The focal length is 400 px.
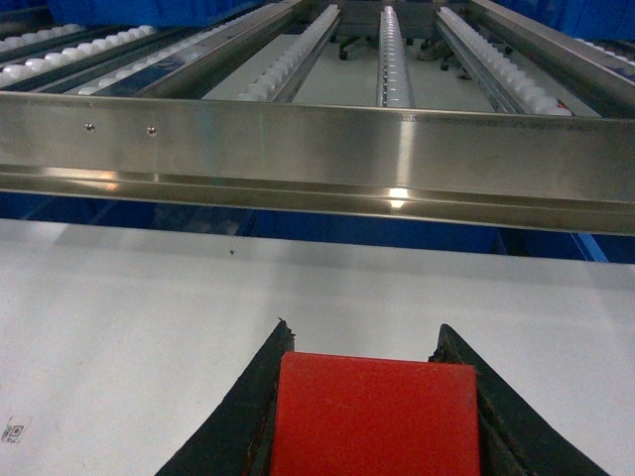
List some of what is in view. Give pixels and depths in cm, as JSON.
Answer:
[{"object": "magnetic block", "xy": [376, 415], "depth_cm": 6.6}, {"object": "white counter", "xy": [130, 317], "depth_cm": 38.5}]

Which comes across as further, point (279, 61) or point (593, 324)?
point (279, 61)

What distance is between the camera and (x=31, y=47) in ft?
2.046

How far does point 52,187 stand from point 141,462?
0.891 ft

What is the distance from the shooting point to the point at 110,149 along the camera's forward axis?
34.9 centimetres

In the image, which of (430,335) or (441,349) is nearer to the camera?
(441,349)

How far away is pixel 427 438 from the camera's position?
66mm

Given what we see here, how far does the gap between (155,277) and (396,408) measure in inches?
15.83

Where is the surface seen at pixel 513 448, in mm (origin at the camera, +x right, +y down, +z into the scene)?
(31, 33, 65)

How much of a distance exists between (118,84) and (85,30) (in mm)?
554

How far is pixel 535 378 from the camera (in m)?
0.339

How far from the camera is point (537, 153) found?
302 mm

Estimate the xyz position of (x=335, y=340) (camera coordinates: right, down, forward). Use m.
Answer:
(0.009, 0.086, 0.364)

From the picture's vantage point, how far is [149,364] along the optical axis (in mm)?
350

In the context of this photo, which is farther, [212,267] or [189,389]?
[212,267]

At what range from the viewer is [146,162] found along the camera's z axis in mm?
354

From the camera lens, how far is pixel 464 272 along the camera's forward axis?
1.374 ft

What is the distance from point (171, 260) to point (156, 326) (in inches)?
3.35
